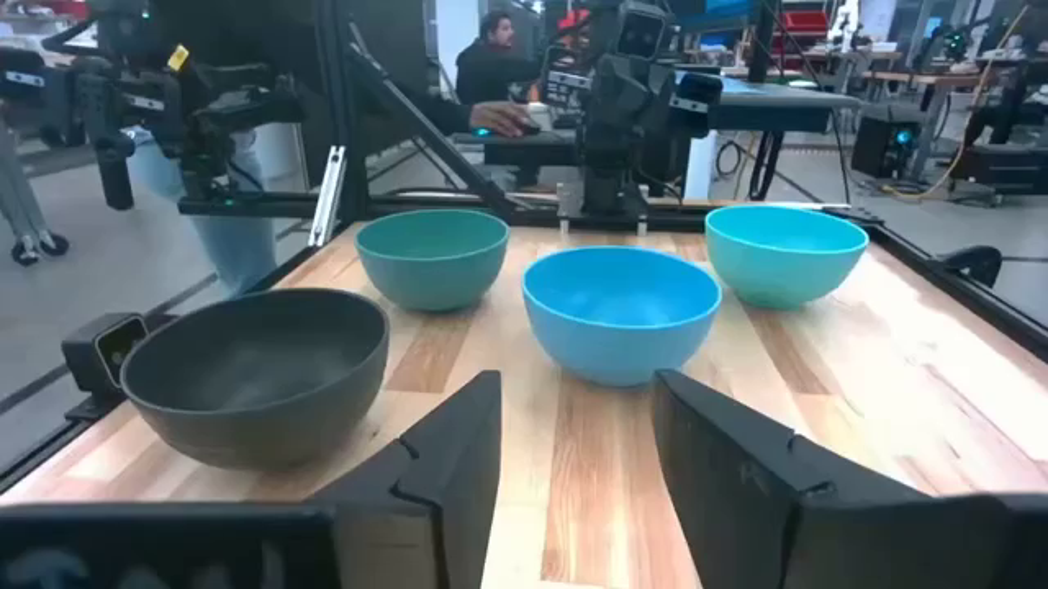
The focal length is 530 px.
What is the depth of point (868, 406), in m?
0.389
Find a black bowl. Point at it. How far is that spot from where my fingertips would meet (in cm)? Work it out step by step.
Where the fingertips would meet: pixel (577, 387), depth ≈ 10.9 cm
Black bowl: pixel (252, 382), depth ≈ 36.6 cm
Forward = object depth − fingertip depth = 36.6 − 10.9 = 25.7 cm
Right of the fingertips ≈ -20.0 cm
Down from the fingertips ≈ 4.0 cm
Total distance = √(forward² + right² + down²) = √(25.7² + (-20.0)² + 4.0²) = 32.8 cm
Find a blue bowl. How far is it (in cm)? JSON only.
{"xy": [619, 301], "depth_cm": 47.9}
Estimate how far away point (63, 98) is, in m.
0.598
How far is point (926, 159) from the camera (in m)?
4.637
